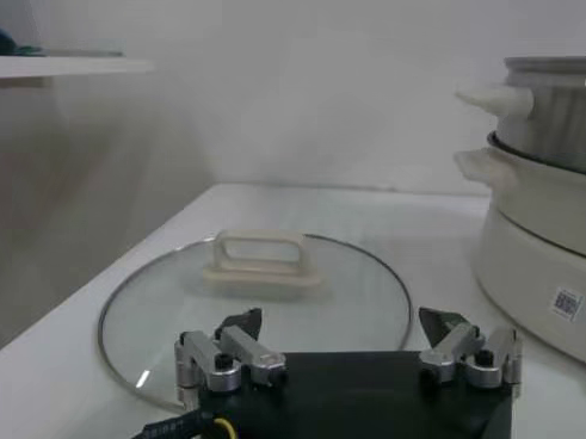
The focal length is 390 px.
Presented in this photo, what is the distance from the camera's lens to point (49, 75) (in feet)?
1.30

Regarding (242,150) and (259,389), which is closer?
(259,389)

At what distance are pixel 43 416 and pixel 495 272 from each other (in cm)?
36.8

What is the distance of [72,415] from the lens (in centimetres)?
26.1

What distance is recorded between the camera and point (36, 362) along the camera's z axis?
31.0 cm

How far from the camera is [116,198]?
79.9cm

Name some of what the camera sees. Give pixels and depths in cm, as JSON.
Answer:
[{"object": "lid", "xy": [254, 298], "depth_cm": 37.7}]

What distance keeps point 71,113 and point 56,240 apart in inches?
11.06

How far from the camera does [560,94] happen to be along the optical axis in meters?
0.26

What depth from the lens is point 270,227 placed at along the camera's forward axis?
546mm

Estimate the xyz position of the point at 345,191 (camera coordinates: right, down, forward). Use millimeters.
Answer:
(93, -49, 683)

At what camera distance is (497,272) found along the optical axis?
1.137ft

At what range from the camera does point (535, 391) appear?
0.871 ft

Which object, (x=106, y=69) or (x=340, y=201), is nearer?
(x=106, y=69)

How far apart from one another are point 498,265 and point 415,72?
38.0cm

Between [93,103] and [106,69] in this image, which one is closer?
[106,69]

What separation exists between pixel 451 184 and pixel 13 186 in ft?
2.81

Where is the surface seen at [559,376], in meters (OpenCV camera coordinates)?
(0.200, 0.118, 0.278)
